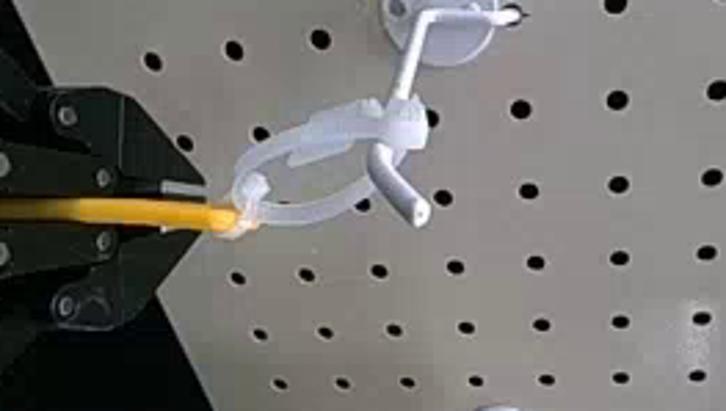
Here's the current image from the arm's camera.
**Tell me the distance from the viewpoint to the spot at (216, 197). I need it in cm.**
~22.6cm.

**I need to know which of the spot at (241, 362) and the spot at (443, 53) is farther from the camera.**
The spot at (241, 362).

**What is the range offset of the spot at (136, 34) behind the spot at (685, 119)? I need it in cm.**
~3.2cm.

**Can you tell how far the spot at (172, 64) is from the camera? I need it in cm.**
~20.3cm.

